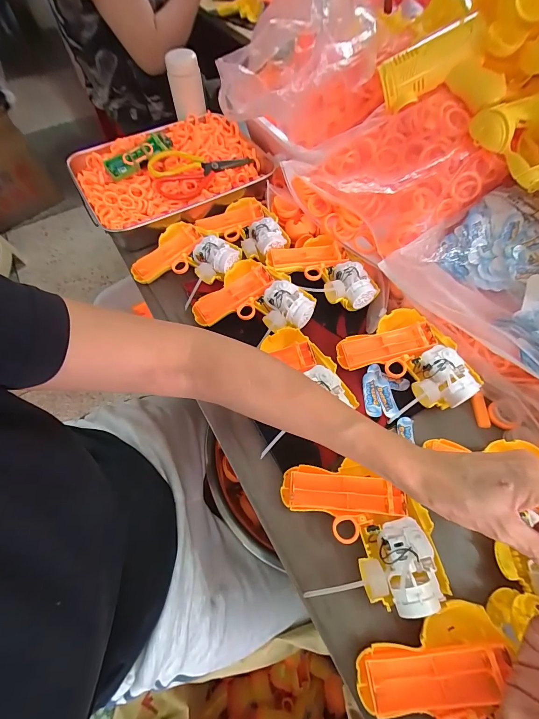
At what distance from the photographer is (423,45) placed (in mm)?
412

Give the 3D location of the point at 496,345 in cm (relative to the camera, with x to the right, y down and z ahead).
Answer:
(26.1, -1.6, 36.2)

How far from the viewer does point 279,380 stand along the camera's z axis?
0.863ft

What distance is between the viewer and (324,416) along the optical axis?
256 mm

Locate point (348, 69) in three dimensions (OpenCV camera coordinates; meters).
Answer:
(0.094, -0.348, 0.379)

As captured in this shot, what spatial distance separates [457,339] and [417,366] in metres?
0.064

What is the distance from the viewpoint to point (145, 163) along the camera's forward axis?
1.714ft

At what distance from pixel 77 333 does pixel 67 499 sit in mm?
126

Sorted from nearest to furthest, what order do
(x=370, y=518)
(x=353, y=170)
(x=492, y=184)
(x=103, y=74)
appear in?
1. (x=370, y=518)
2. (x=492, y=184)
3. (x=353, y=170)
4. (x=103, y=74)

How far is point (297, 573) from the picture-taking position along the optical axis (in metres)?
0.301

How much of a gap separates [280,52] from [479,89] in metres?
0.299

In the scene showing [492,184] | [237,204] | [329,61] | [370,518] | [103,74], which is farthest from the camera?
[103,74]

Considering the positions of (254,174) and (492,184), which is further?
(254,174)

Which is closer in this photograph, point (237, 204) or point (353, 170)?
point (353, 170)

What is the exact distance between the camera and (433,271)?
0.384 metres

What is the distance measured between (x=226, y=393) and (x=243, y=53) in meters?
0.509

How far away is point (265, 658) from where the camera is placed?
44.1 centimetres

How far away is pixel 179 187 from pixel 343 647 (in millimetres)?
630

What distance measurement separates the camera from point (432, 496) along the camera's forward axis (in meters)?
0.235

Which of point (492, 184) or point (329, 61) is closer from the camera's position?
point (329, 61)

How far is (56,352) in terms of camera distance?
0.688 ft

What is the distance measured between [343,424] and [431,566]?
0.502ft

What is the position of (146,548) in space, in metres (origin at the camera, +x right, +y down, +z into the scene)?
(-0.136, 0.210, 0.350)
